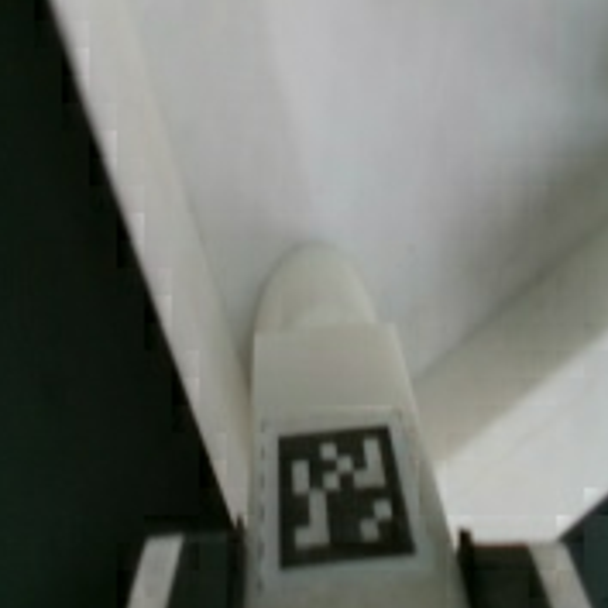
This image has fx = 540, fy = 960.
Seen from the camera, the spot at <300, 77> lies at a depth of 5.4 in.
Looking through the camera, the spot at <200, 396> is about 4.8 in away.
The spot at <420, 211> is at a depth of 5.8 in.
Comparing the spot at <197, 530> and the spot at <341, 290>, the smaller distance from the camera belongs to the spot at <341, 290>.
